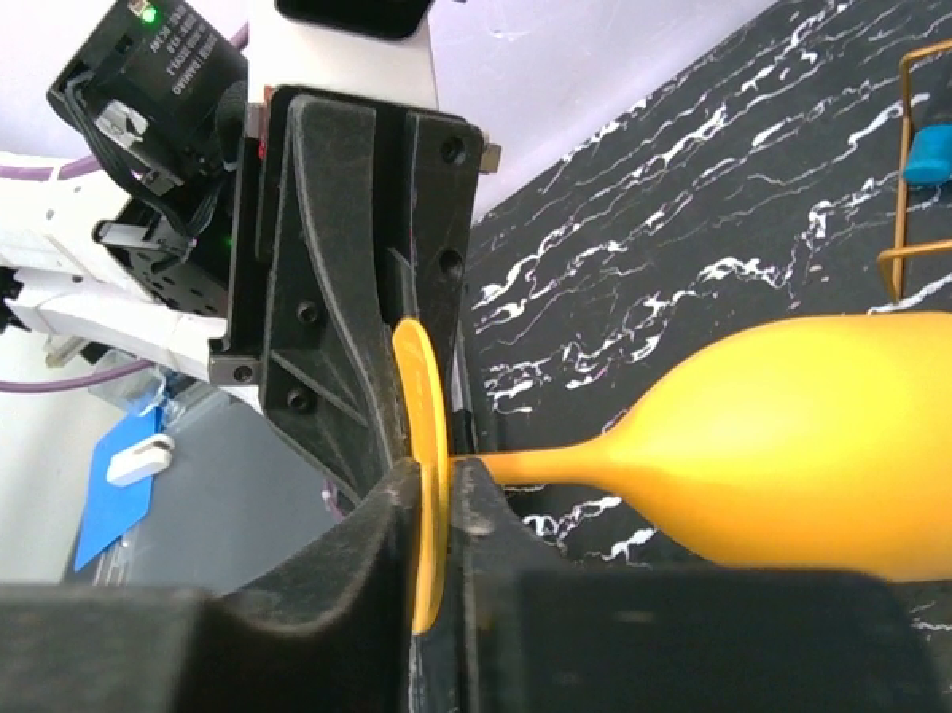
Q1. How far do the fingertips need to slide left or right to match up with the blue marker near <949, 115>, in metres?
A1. Right 0.30 metres

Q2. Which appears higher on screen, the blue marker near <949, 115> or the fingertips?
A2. The blue marker near <949, 115>

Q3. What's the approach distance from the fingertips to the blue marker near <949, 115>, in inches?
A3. 12 inches

